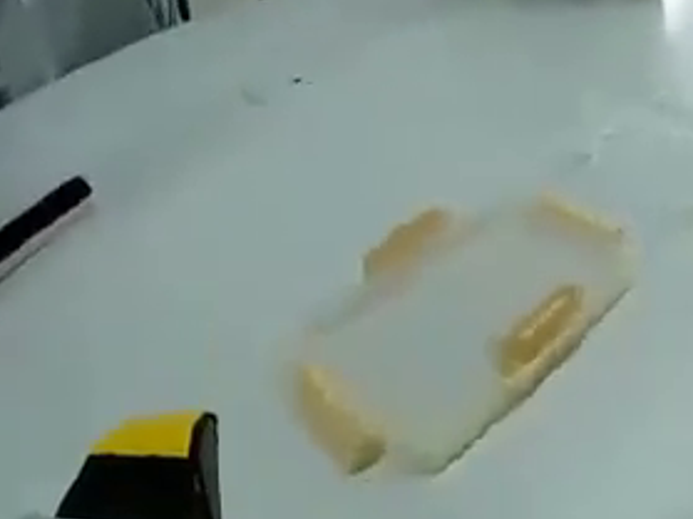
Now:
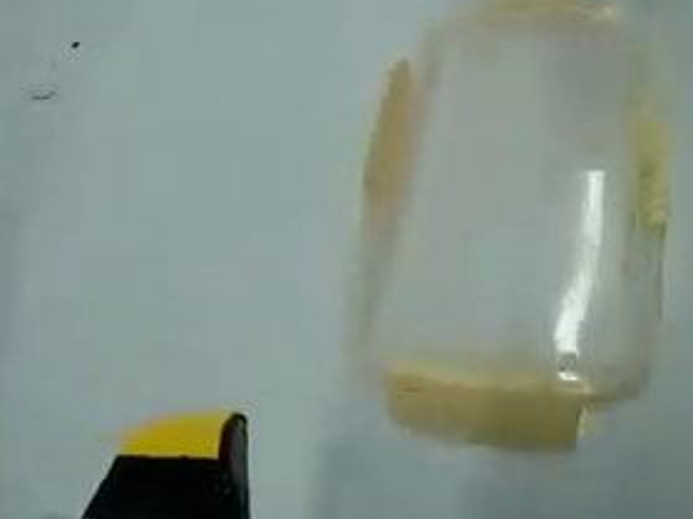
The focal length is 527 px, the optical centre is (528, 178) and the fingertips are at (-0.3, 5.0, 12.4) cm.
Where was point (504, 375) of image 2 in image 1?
[363, 415]
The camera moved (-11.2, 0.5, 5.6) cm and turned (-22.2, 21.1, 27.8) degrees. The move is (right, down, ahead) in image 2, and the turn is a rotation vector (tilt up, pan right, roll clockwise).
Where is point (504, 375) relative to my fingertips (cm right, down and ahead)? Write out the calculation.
In image 1: (363, 415)
Lens distortion: noticeable, but triangulation still works here
Corrected for the turn = (363, 415) rotated by (22.2, -21.1, -27.8) degrees = (252, 316)
Shift in x = 252 - 504 = -252 px
Pixels from centre = 252 - 528 = -276 px
Depth = (focal length * move right - pixels from centre * move ahead) / shift = (527 * (-11.2) - (-276) * 5.6) / (-252) = (-5902.4 - (-1545.6)) / (-252) = -4356.8 / (-252) = 17.3 cm
Right of the camera ≈ -0.8 cm
Down from the camera ≈ 6.8 cm
Offset = (right, down, depth) - fingertips = (-0.8, 6.8, 17.3) - (-0.3, 5.0, 12.4) = (-0.5, 1.8, 4.9) cm
Between the fingers? no
